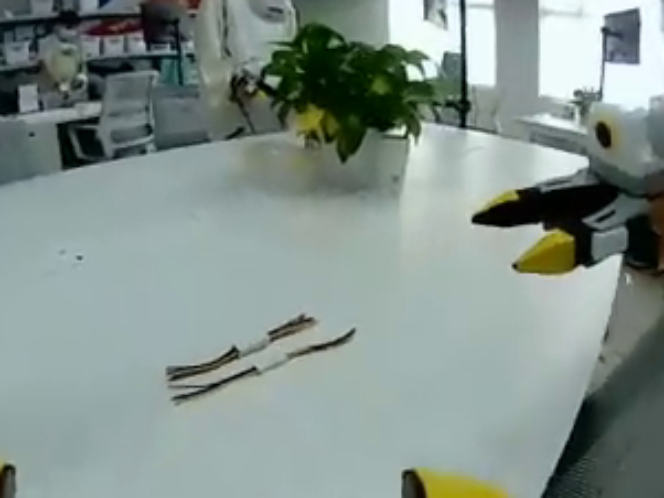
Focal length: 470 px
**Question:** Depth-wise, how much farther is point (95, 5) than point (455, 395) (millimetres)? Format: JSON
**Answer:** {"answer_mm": 4584}

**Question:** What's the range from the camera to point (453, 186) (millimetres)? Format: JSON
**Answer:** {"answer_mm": 1019}

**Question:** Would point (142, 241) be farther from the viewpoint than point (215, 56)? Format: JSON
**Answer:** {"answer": false}

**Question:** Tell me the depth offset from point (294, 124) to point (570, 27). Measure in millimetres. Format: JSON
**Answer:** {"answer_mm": 3320}

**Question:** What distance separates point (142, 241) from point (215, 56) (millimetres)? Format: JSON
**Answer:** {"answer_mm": 1157}

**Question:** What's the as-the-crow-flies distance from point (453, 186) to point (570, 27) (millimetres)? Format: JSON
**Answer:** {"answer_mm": 4746}

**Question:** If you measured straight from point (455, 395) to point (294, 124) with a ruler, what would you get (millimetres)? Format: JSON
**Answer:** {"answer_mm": 764}

